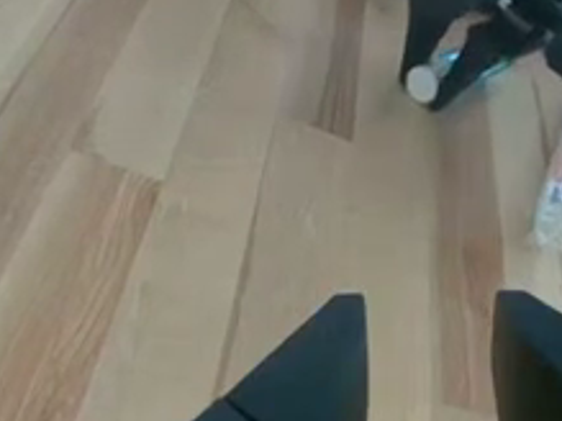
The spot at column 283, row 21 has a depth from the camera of 20.3 in.
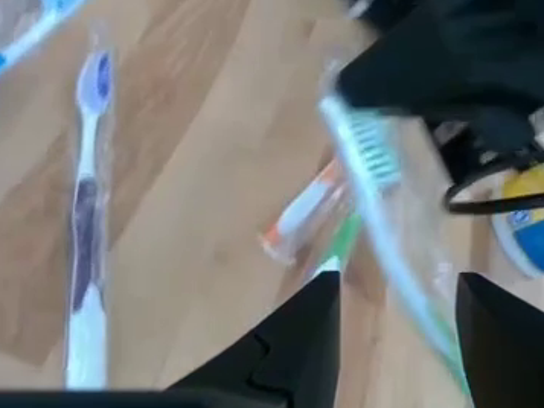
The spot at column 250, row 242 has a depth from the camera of 11.2 in.
